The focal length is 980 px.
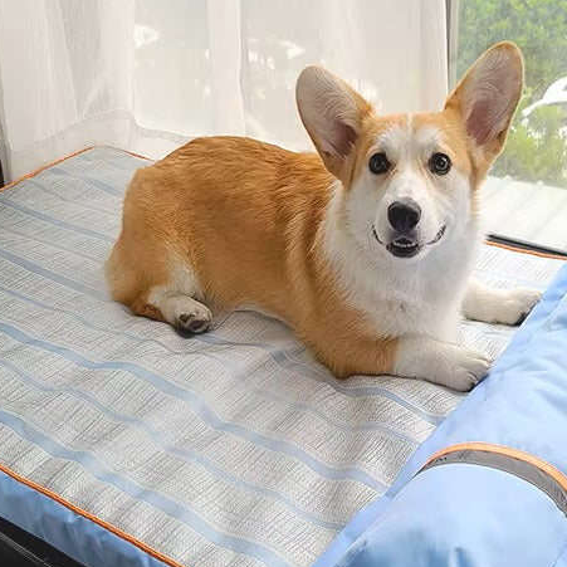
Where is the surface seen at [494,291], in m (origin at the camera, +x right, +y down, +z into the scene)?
(0.33, 0.01, 1.54)

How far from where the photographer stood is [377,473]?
47.6 inches

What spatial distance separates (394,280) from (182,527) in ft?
1.50

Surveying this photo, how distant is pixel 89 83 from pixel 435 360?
116cm

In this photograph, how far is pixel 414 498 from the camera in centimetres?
103

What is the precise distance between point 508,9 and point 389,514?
3.69 ft

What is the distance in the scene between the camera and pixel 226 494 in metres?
1.20

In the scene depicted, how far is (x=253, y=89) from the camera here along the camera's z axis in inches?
75.2

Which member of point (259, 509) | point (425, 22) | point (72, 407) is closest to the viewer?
point (259, 509)

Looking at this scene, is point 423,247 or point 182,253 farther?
point 182,253

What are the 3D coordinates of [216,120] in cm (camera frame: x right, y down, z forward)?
(-13, -33, 197)

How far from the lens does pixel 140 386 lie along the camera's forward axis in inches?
55.4

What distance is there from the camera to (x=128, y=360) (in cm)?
147

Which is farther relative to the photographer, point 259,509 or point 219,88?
point 219,88

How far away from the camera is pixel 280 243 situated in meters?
1.49

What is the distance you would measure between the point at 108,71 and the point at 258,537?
1.31 meters

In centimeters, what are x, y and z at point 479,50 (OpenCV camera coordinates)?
(37, -44, 190)

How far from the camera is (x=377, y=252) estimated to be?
1.35m

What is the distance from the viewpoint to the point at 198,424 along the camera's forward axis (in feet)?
4.36

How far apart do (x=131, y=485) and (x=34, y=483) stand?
0.13 metres

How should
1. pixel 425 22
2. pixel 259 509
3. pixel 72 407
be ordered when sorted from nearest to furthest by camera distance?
1. pixel 259 509
2. pixel 72 407
3. pixel 425 22

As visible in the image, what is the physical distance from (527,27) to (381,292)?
71cm

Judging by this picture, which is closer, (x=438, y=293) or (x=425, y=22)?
(x=438, y=293)
